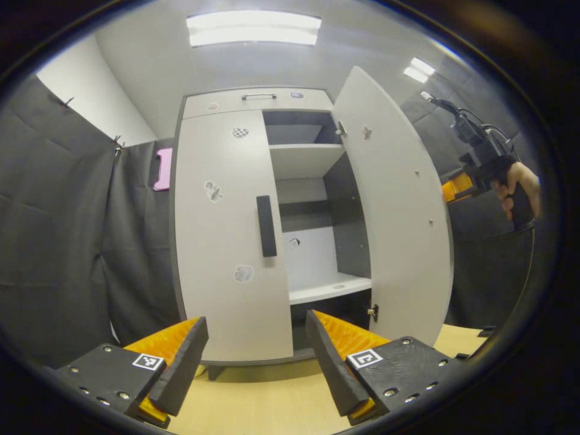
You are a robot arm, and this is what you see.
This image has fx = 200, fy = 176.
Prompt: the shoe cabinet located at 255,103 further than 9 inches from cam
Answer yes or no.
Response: Yes

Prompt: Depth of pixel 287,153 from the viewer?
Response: 22.7 inches

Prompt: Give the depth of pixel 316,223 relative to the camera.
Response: 30.6 inches

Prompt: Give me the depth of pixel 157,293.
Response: 31.4 inches

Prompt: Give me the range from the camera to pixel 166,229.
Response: 35.1 inches

